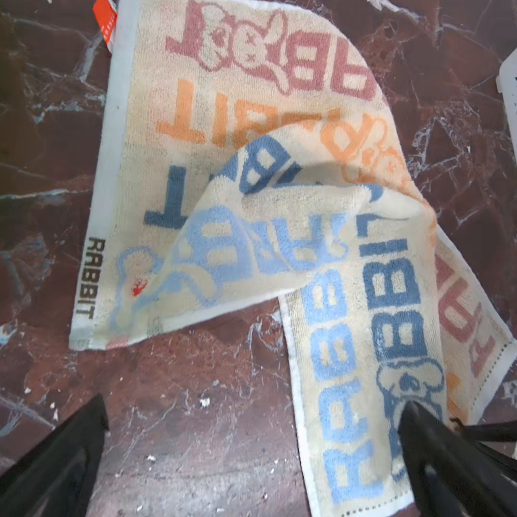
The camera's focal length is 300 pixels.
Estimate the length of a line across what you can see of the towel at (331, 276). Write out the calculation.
True size ~ 38.6 cm
Edge pixels: (104, 119), (495, 389)
Size in the image = sqrt((495 - 104)**2 + (389 - 119)**2) = 475 px
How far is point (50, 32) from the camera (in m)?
0.20
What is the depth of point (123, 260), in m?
0.19
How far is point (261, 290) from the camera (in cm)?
20.2
